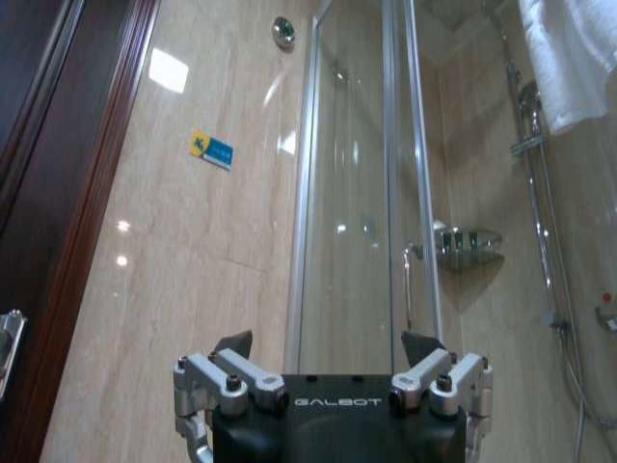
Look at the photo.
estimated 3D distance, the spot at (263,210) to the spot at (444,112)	121.8 cm.
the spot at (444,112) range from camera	169.4 cm.
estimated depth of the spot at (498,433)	114.3 cm.
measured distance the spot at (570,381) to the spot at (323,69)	115.8 cm.
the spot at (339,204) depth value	87.2 cm.
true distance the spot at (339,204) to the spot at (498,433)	90.6 cm.
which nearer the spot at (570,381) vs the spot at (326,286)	The spot at (326,286).
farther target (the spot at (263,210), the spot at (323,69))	The spot at (323,69).
